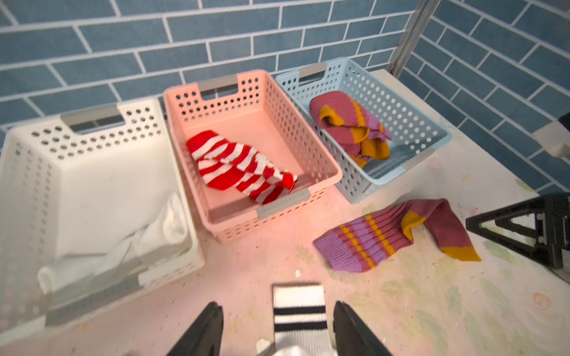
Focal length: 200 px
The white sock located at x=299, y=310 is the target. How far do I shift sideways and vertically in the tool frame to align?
right by 1.1 inches, then down by 6.9 inches

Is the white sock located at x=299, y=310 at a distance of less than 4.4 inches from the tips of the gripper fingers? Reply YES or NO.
NO

